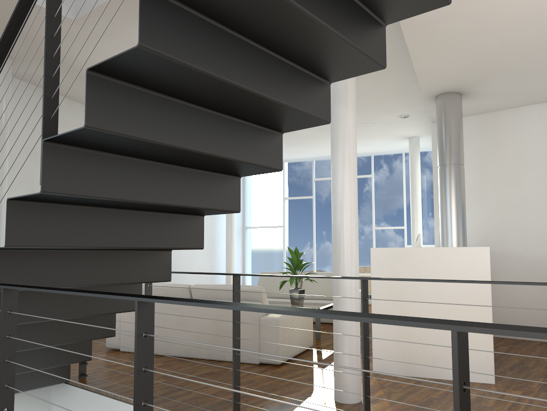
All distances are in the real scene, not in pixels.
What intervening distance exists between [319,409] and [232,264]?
5.08m

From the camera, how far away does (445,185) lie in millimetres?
4084

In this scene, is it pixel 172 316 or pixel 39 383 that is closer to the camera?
pixel 39 383

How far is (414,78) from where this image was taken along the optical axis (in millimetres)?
4362

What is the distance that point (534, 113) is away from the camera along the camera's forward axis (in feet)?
14.7

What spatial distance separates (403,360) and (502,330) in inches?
108

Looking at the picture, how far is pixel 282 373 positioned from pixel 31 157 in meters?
3.08

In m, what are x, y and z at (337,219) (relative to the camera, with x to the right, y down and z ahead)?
(0.36, 0.01, 2.64)

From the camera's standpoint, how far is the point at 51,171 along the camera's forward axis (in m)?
1.50

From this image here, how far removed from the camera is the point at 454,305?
3.03 metres

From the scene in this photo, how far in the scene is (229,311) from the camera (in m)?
3.57

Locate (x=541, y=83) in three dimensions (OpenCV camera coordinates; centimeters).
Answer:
(222, -111, 392)

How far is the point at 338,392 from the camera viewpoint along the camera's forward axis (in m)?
2.58

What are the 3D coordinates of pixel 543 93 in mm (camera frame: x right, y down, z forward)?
(2380, -1091, 4173)

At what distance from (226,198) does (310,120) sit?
0.53 m

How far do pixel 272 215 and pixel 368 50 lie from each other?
6754 millimetres

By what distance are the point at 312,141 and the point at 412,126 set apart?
142 cm

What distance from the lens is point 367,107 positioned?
205 inches

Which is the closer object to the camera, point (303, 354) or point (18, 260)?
point (18, 260)

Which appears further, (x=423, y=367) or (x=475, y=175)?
(x=475, y=175)

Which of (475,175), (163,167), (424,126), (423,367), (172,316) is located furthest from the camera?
(424,126)

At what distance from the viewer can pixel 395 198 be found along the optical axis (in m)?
7.59

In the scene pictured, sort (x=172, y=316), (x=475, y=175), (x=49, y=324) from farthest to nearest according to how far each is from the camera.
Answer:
1. (x=475, y=175)
2. (x=172, y=316)
3. (x=49, y=324)
